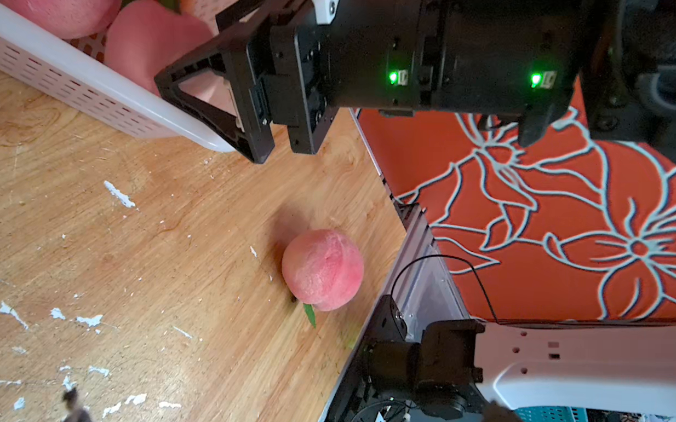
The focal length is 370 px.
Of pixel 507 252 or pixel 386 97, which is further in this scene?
pixel 507 252

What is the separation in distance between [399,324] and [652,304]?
39.6 cm

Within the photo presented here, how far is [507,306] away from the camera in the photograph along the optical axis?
762mm

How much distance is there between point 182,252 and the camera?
29.7cm

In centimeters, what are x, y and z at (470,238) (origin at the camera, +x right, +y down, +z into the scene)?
(22.9, 4.7, 71.3)

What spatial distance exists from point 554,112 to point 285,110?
121mm

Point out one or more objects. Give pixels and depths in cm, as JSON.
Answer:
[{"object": "leaf", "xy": [309, 314], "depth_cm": 38.4}]

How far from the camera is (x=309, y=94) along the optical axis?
184mm

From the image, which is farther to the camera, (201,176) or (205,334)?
(201,176)

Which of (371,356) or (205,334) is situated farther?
(371,356)

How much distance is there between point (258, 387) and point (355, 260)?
0.148 meters

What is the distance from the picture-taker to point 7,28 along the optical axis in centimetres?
13.9

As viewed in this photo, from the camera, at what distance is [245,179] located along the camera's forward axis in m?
0.373

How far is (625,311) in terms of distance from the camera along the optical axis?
2.210 feet

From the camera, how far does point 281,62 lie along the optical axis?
172 mm

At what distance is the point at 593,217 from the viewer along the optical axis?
2.023 feet

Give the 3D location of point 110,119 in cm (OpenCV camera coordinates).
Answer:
(-16.5, -6.2, 24.4)

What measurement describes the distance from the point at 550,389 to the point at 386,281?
0.232 m
